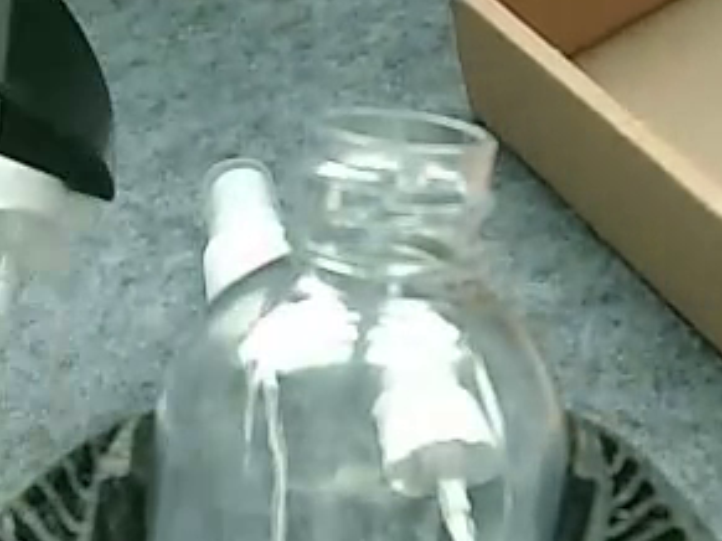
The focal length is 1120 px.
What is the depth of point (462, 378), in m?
0.106
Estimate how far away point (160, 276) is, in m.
0.263
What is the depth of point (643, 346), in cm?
22.7
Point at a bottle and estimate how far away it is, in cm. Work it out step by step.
Position in the image: (363, 428)
Edge pixels: (160, 458), (557, 494)
Apparent size = √((557 - 160)² + (494 - 458)²) = 399 px
Real size ≈ 4.0 cm
Distance = focal length × real size / apparent size = 1120 × 4.0 / 399 = 11.2 cm
